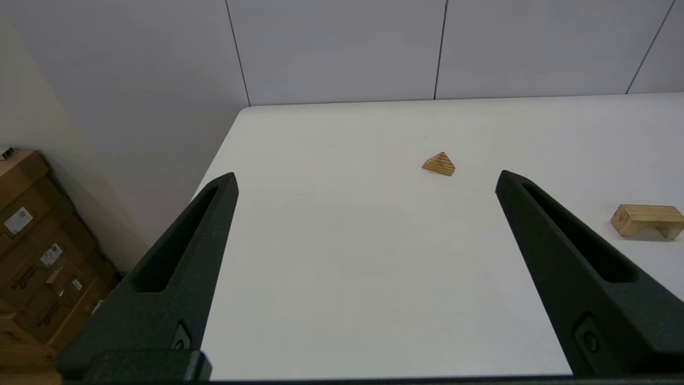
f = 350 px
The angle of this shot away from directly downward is 50 degrees.
